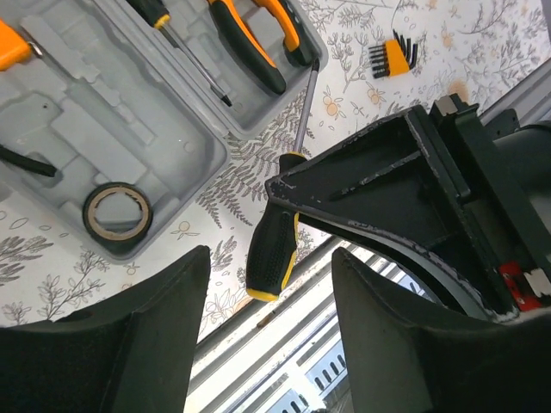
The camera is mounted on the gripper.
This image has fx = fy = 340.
<question>Measure the gap from the fingertips to the yellow-and-black screwdriver at pixel (274,245).</question>
<answer>2.3 centimeters</answer>
<question>Compute the lateral displacement of the orange-and-black pliers at pixel (245,43) from the center of the fingertips.
[A] right: 2.0 centimeters
[B] left: 2.0 centimeters</question>
<answer>[B]</answer>
<question>Work out how far left or right the small screwdriver at pixel (185,52) is from the claw.
[A] left: 6.3 centimeters
[B] right: 6.3 centimeters</question>
<answer>[A]</answer>
<question>What is the current distance between the fingertips and the grey case at pixel (77,112)?
[A] 16.6 centimeters
[B] 35.4 centimeters
[C] 75.6 centimeters</question>
<answer>[A]</answer>
<question>How much more forward travel do the fingers need to be level with the orange-and-black pliers at pixel (245,43)?
[A] 10.2 centimeters
[B] 3.2 centimeters
[C] 18.3 centimeters
[D] 5.7 centimeters</question>
<answer>[C]</answer>
<question>what depth is the small screwdriver at pixel (185,52) at
[A] 48.9 centimeters
[B] 194.6 centimeters
[C] 24.5 centimeters
[D] 97.5 centimeters</question>
<answer>[C]</answer>
